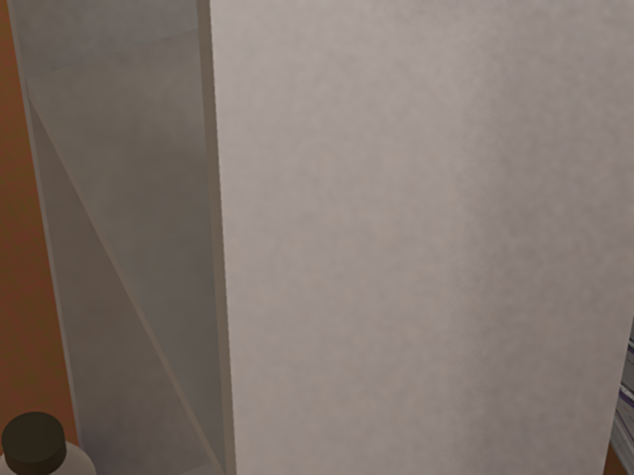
Pixel <263, 43> sits 19.7 inches from the camera.
Pixel <45, 253> sits 45.8 inches from the camera.
Pixel <3, 82> sits 49.7 inches from the camera.
Pixel <78, 422> sits 38.4 inches from the camera.
Pixel <29, 382> sits 43.3 inches from the camera.
Pixel <101, 30> sits 31.2 inches from the camera.
Pixel <324, 370> appears at a camera distance of 24.4 inches.
distance from pixel <78, 422> to pixel <29, 382> is roughly 5.2 inches
